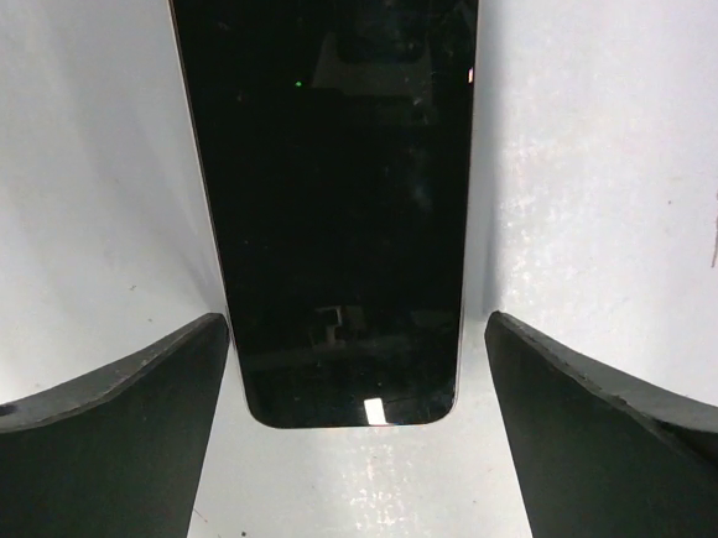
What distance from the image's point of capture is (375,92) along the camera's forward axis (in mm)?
123

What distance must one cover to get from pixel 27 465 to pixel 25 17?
0.118 meters

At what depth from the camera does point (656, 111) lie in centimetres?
13.9

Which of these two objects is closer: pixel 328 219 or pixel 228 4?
pixel 228 4

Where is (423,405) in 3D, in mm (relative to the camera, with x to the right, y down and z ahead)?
(22, 46, 169)

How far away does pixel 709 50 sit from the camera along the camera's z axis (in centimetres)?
13.3

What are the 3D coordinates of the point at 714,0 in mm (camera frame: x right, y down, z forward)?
(92, -70, 128)

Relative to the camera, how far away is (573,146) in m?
0.143

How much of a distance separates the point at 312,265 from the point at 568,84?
0.287 ft

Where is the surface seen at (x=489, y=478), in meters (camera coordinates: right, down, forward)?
(0.052, 0.084, 0.198)

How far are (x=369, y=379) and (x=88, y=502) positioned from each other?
0.325ft

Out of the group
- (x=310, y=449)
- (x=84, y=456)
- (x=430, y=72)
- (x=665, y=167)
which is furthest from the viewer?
(x=310, y=449)

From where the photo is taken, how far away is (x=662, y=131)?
0.141 meters

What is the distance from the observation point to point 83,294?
0.526 ft

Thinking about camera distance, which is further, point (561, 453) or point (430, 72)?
point (430, 72)

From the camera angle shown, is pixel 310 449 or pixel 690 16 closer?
pixel 690 16

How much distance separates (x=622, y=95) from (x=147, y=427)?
0.477 feet

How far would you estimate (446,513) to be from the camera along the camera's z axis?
20.6cm

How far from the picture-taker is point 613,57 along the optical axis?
0.436 feet

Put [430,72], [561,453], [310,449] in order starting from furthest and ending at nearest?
[310,449]
[430,72]
[561,453]

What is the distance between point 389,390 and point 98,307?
100 millimetres

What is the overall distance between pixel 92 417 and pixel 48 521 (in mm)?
15

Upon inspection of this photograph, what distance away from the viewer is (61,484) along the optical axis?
0.070 meters
